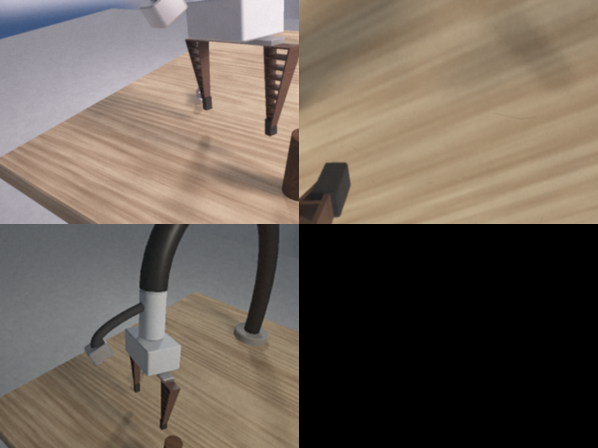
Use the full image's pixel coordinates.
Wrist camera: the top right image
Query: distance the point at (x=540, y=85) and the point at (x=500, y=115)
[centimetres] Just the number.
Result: 2.0
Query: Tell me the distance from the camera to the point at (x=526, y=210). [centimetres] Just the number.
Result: 19.2
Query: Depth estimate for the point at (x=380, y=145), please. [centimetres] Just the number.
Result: 18.9
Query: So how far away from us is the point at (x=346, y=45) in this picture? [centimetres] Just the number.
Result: 17.2
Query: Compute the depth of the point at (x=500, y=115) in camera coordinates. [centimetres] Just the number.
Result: 17.4
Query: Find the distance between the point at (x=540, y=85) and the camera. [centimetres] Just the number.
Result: 16.7
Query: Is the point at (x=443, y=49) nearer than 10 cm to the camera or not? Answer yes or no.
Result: no
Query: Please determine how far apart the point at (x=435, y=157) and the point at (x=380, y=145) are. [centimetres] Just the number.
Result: 2.5
